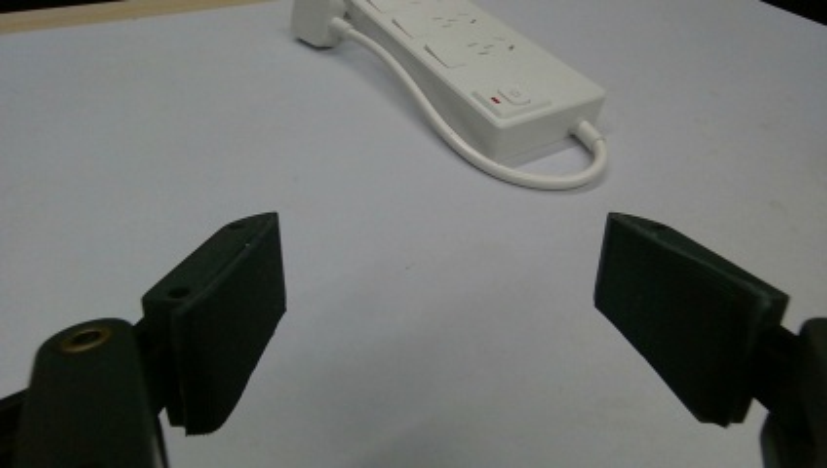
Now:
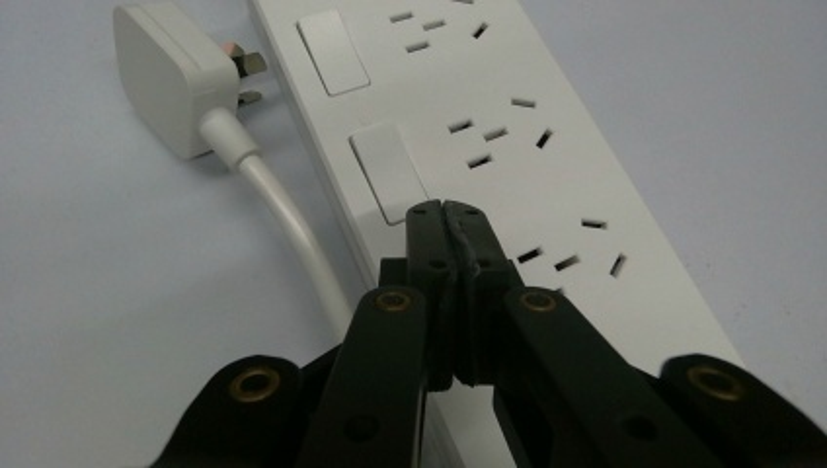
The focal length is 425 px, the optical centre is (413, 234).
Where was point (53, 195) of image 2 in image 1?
[261, 60]
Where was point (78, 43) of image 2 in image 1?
[264, 24]
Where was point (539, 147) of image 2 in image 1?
[472, 23]
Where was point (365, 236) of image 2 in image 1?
[403, 41]
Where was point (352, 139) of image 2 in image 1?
[394, 20]
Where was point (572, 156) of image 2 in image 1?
[486, 24]
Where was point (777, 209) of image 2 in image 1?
[601, 64]
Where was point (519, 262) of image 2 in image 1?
[468, 48]
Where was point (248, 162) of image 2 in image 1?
[351, 30]
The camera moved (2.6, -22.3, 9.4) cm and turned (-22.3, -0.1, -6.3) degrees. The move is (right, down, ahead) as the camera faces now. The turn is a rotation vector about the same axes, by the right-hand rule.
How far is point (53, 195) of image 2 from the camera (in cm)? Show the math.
In image 1: (261, 60)
Lens distortion: small
Corrected for the turn = (261, 60) rotated by (22.3, 0.1, 6.3) degrees = (252, -208)
Parallax in y = -208 - 195 = -403 px
Pixels from centre = -208 - 234 = -442 px
Depth = (focal length · move down - pixels from centre · move ahead) / parallax = (425 · (-22.3) - (-442) · 9.4) / (-403) = (-9477.5 - (-4154.8)) / (-403) = -5322.7 / (-403) = 13.2 cm
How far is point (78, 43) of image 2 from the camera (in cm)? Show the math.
In image 1: (264, 24)
Lens distortion: small
Corrected for the turn = (264, 24) rotated by (22.3, 0.1, 6.3) degrees = (254, -272)
Parallax in y = -272 - 43 = -315 px
Pixels from centre = -272 - 234 = -506 px
Depth = (focal length · move down - pixels from centre · move ahead) / parallax = (425 · (-22.3) - (-506) · 9.4) / (-315) = (-9477.5 - (-4756.4)) / (-315) = -4721.1 / (-315) = 15.0 cm
